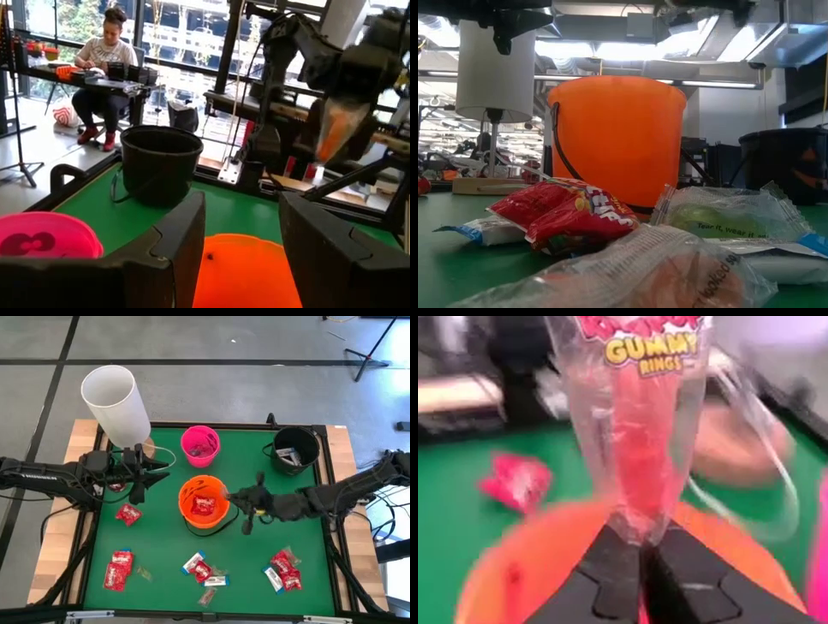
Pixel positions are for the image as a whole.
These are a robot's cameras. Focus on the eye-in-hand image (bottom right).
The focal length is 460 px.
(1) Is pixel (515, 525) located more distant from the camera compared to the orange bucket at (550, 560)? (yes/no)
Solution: yes
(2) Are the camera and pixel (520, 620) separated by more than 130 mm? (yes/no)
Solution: yes
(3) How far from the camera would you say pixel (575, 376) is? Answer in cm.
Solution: 9.7 cm
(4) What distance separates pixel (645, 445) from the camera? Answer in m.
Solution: 0.096 m
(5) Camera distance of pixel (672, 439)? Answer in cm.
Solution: 9.8 cm
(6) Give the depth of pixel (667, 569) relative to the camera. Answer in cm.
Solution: 7.8 cm
